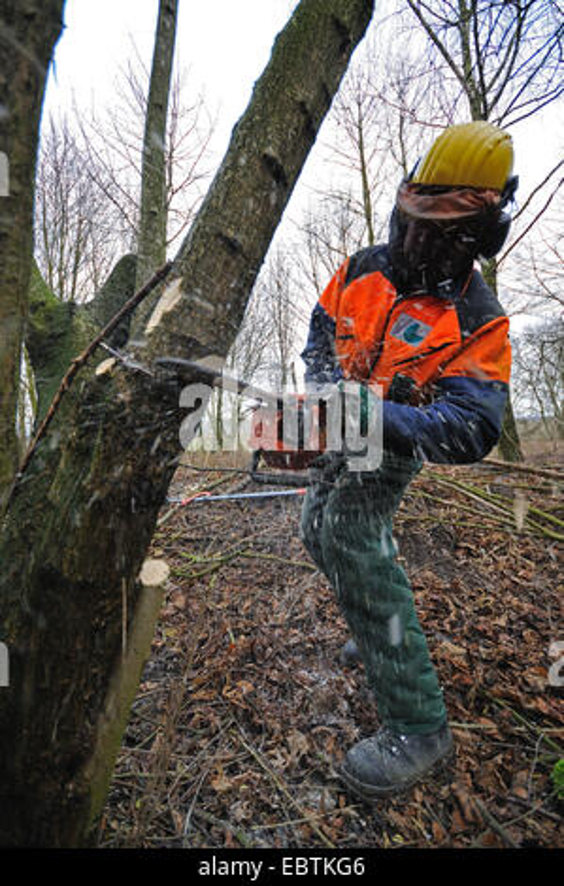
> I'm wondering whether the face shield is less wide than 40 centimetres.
Yes.
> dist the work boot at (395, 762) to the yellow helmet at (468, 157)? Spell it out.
One hundred forty-nine centimetres.
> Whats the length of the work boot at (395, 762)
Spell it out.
Twenty-nine centimetres.
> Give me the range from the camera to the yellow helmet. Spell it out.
One hundred twenty-five centimetres.
